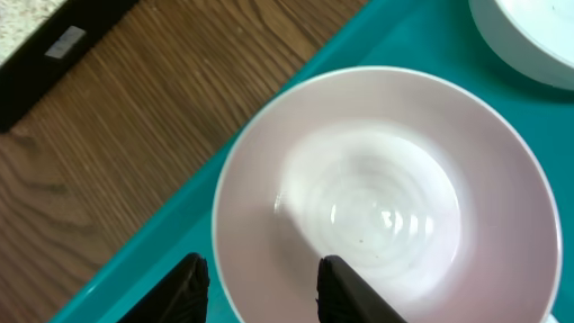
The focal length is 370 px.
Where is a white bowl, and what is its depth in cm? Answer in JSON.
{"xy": [383, 175], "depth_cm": 16.5}
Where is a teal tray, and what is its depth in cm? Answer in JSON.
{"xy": [413, 30], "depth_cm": 18.2}
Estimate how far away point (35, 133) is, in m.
0.221
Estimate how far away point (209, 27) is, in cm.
20.7
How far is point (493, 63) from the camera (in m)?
0.174
